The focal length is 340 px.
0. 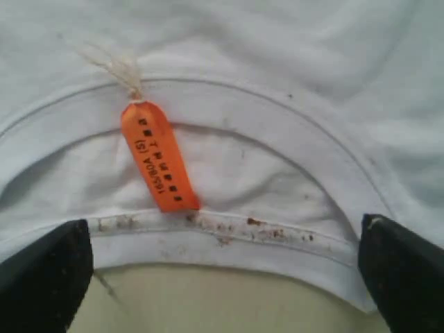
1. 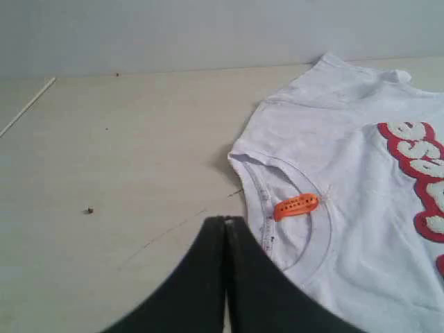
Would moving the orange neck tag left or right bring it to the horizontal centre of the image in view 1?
left
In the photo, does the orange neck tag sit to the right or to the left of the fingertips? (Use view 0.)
left
